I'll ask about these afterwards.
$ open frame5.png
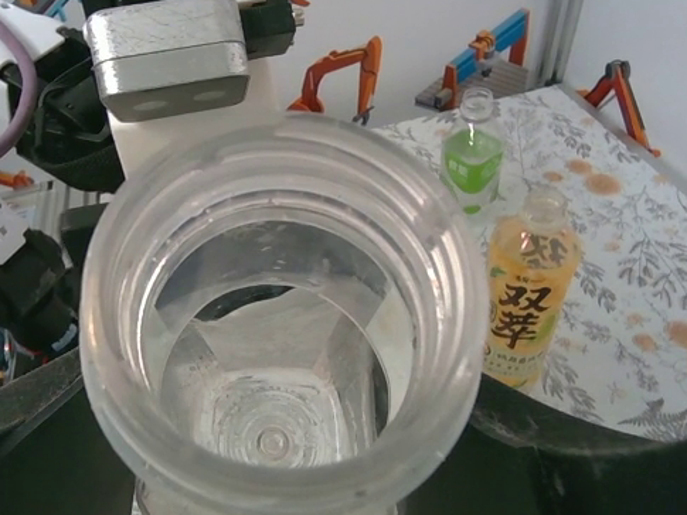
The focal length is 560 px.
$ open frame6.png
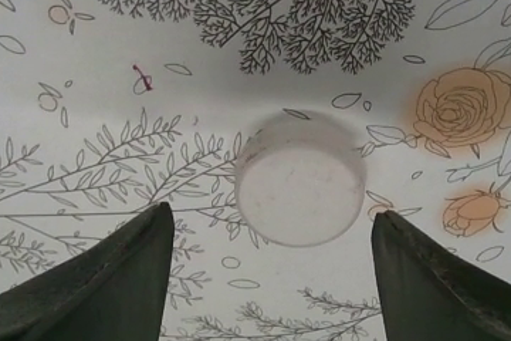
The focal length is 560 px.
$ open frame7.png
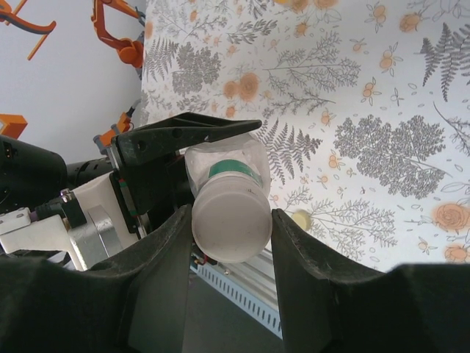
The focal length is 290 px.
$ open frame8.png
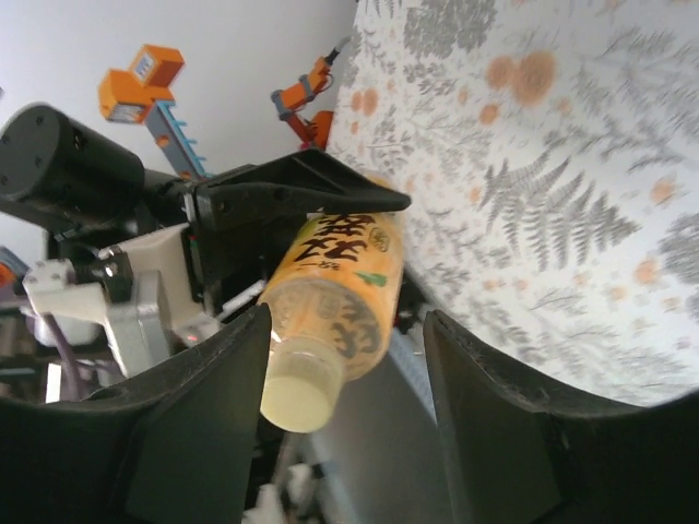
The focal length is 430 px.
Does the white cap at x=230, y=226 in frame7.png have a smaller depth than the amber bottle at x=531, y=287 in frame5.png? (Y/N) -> Y
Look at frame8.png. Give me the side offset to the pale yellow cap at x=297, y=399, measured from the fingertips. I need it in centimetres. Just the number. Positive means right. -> -1.7
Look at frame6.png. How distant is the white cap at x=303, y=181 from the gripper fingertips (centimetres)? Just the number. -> 2.0
